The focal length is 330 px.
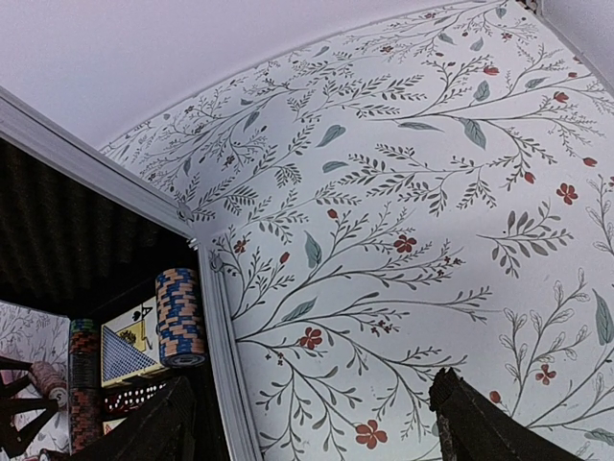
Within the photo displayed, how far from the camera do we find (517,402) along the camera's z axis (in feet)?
0.460

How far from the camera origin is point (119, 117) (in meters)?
0.541

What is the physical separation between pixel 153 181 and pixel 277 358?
0.976 feet

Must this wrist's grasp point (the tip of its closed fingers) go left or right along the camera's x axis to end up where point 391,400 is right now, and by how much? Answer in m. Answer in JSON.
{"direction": "right", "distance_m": 0.048}

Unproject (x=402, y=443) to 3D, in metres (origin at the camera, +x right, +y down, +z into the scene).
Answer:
(0.054, 0.124, 0.157)

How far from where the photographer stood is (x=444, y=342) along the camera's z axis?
17.6 cm

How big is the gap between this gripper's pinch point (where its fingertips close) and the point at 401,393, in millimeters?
105

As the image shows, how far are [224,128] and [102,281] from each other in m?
0.228

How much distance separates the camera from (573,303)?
0.150 meters

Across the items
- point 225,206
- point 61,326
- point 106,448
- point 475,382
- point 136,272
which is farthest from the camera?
point 61,326

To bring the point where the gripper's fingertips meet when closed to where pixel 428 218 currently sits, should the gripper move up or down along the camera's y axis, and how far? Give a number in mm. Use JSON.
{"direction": "up", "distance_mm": 59}

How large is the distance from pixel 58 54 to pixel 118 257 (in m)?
0.451

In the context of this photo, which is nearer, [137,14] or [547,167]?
[547,167]

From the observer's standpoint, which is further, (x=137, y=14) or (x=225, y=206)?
(x=137, y=14)

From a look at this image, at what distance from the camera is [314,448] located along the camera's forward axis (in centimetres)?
17.4

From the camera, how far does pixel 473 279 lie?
0.613 feet

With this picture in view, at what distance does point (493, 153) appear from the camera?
220 mm

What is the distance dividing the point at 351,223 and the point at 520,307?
13.4cm

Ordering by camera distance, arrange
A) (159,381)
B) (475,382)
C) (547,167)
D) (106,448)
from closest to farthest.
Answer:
(106,448)
(475,382)
(547,167)
(159,381)

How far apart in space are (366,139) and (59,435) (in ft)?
1.587

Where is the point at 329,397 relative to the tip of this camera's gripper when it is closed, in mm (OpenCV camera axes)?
(12, 54, 95)

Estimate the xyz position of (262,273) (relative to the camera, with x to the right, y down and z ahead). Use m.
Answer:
(-0.037, 0.035, 0.254)

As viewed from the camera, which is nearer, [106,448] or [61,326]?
[106,448]

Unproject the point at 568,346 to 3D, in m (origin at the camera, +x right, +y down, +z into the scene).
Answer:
(0.152, 0.069, 0.141)

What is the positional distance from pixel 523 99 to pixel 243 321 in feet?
0.990

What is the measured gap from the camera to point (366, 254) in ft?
0.742

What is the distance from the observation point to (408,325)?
19.1cm
